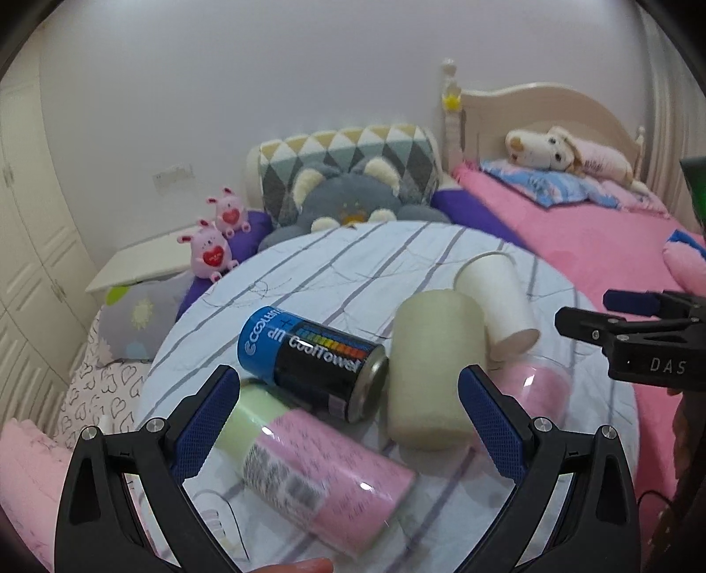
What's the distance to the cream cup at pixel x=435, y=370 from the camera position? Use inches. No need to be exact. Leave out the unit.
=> 6
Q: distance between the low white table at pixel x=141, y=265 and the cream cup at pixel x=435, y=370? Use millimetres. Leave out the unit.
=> 1335
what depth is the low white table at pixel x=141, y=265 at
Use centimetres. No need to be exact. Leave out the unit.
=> 101
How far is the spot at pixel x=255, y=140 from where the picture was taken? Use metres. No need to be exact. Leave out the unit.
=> 0.97
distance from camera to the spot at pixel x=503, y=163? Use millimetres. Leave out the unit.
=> 923
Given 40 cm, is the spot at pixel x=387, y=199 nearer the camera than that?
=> no
